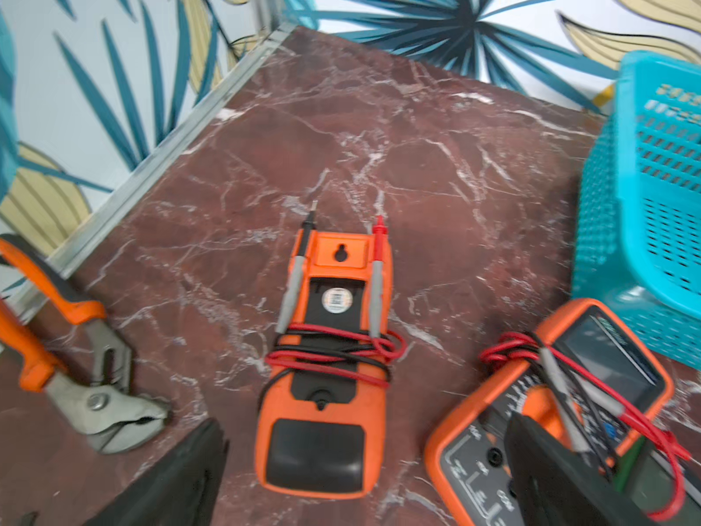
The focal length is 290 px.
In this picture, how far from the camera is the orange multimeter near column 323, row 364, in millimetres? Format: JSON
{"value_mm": 195}

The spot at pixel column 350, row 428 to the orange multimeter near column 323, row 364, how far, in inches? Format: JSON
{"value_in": 1.5}

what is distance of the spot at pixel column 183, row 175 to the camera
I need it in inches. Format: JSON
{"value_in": 12.3}

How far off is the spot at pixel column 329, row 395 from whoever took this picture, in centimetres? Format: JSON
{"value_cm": 18.6}

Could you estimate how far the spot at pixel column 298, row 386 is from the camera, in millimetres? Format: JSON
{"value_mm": 187}

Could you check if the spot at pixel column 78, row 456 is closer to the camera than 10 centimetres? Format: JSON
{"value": false}

